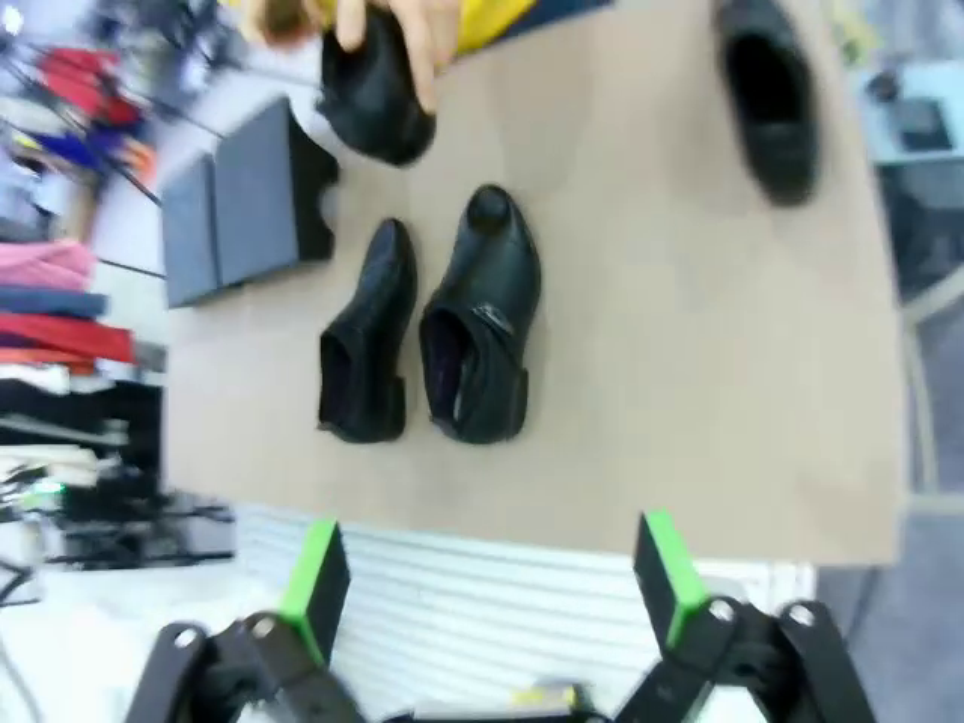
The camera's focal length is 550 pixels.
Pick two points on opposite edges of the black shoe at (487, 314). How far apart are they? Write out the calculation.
Physical span ≈ 10.4 cm
Edge pixels: (427, 308), (532, 320)
Span in the image = √((532 − 427)² + (320 − 308)²) = 106 px
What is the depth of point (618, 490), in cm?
47.6
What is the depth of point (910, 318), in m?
0.85
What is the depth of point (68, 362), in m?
1.58
